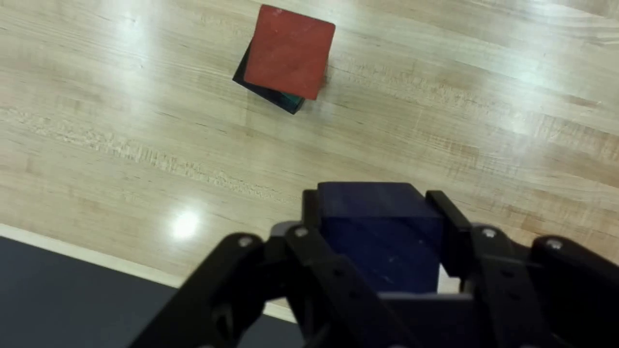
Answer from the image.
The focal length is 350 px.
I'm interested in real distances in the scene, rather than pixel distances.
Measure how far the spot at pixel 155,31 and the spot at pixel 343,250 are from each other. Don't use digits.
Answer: thirty-six centimetres
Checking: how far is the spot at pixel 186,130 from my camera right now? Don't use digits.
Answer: forty-one centimetres
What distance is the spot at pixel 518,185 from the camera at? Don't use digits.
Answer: forty centimetres
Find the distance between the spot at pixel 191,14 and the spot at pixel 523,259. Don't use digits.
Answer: thirty-nine centimetres
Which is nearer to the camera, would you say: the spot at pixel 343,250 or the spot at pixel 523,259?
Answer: the spot at pixel 523,259
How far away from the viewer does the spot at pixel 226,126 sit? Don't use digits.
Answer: forty-one centimetres
